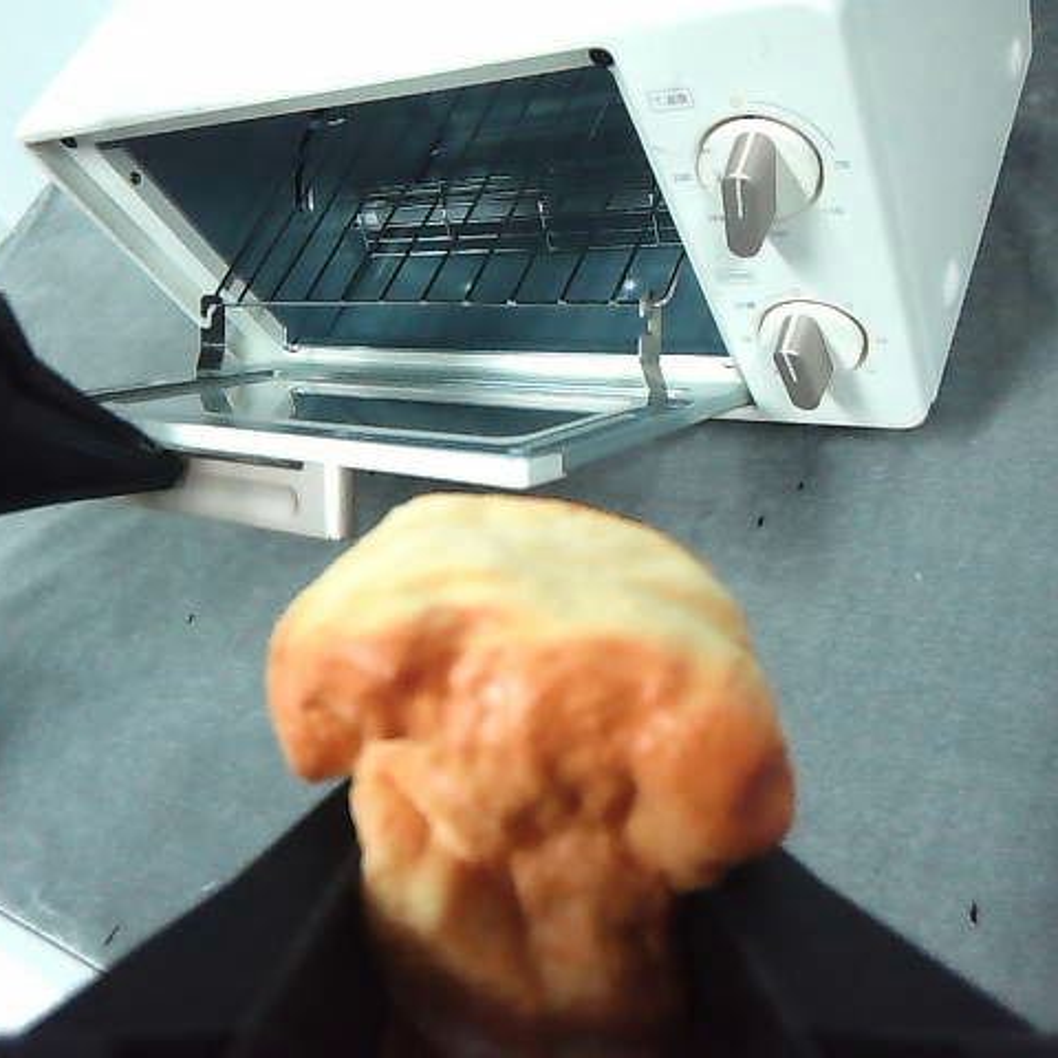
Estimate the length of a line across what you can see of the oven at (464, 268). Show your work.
Real size: about 37.3 cm
Opposite edges: (146, 268), (973, 268)
Size in pixels = 973 - 146 = 827 px
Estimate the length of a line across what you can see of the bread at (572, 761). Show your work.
Real size: about 3.7 cm
Opposite edges: (360, 843), (770, 685)
Size in pixels = sqrt((770 - 360)^2 + (843 - 685)^2) = 439 px
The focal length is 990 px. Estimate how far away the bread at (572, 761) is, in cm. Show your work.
Depth = focal length * real size / size in pixels = 990 * 3.7 / 439 = 8.3 cm
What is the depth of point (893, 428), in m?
0.401
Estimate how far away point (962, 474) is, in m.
0.377
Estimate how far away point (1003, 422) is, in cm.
38.1
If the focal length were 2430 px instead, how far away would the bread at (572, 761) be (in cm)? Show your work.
Depth = focal length * real size / size in pixels = 2430 * 3.7 / 439 = 20.5 cm
